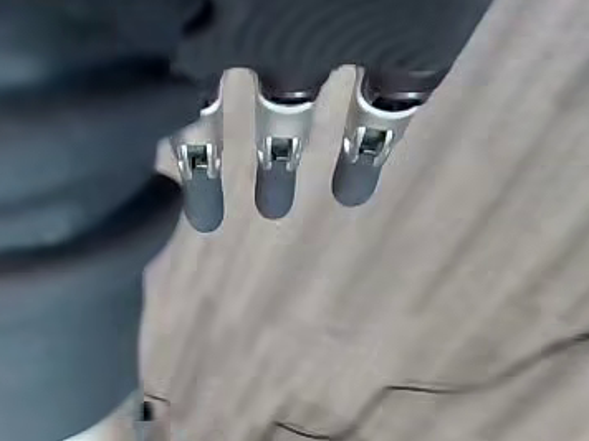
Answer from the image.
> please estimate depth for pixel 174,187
approximately 6.8 centimeters
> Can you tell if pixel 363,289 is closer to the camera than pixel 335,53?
no
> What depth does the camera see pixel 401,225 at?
approximately 74.5 centimeters
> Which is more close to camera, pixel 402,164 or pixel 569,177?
pixel 569,177
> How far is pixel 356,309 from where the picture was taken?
approximately 82.3 centimeters
